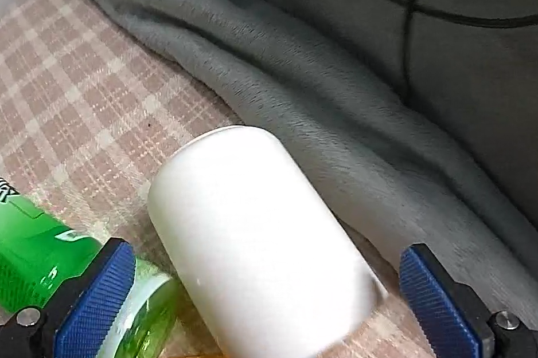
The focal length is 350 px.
the white cup camera distance	5 inches
